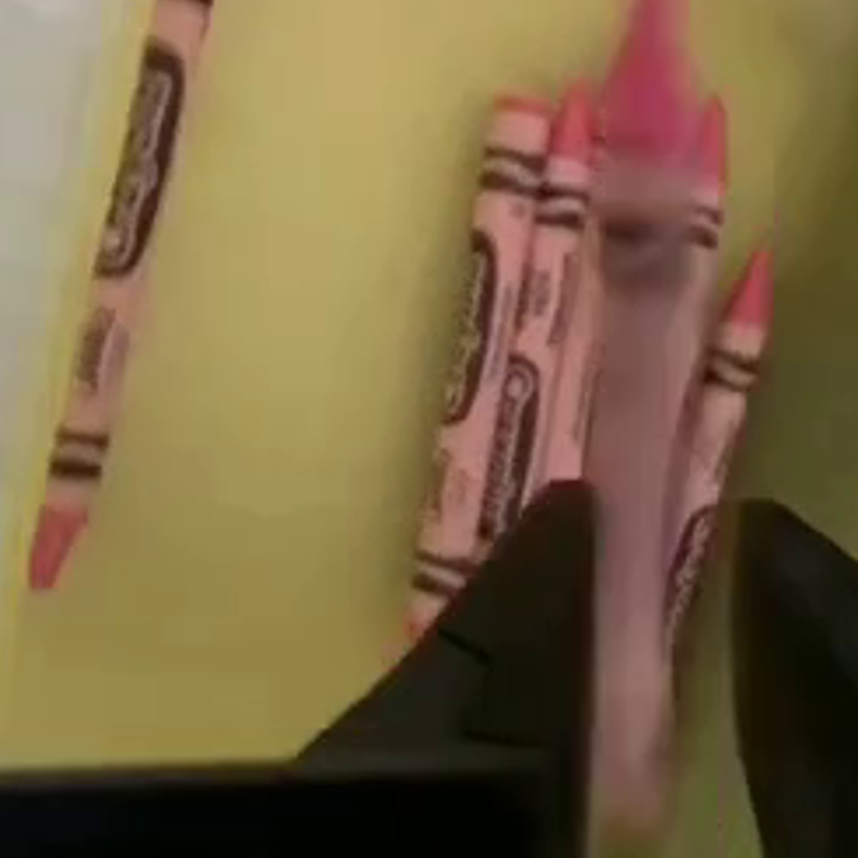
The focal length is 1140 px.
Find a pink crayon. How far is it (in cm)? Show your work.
Position in the image: (740, 337)
Opposite edges: (669, 576), (763, 250)
Size in pixels = √((763 - 669)² + (576 - 250)²) = 339 px
Physical size ≈ 5.8 cm
Distance = focal length × physical size / size in pixels = 1140 × 5.8 / 339 = 19.5 cm
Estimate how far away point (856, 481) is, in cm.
18.3
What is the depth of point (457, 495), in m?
0.17
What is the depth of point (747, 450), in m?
0.20
